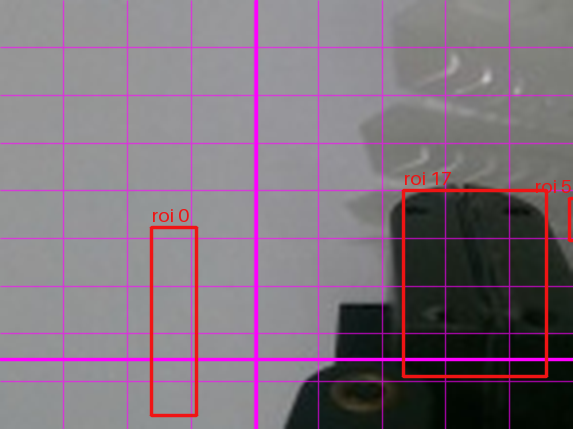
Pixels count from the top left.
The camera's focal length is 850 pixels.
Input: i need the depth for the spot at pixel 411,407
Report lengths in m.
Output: Approx. 0.071 m.
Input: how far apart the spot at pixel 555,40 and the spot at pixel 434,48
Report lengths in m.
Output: Approx. 0.022 m.
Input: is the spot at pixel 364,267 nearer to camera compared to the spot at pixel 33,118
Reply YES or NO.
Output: YES.
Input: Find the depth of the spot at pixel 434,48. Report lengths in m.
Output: Approx. 0.135 m.
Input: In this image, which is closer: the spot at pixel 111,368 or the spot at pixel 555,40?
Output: The spot at pixel 555,40.
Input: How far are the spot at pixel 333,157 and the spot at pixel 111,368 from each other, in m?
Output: Approx. 0.055 m.
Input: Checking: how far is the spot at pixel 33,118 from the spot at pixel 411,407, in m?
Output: Approx. 0.137 m.
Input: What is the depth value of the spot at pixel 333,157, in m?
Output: Approx. 0.158 m.
